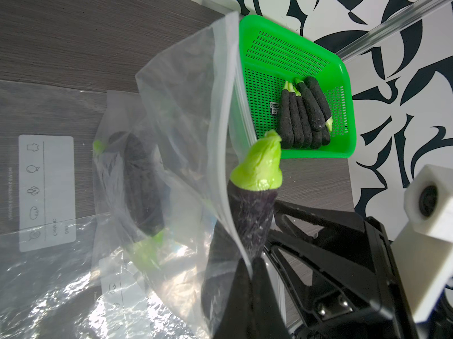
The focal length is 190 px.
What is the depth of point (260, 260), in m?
0.09
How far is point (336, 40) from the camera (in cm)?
63.9
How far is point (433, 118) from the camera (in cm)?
53.1
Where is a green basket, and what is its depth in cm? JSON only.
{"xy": [281, 57], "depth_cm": 45.2}
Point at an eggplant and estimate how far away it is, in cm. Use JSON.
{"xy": [317, 121], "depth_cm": 48.7}
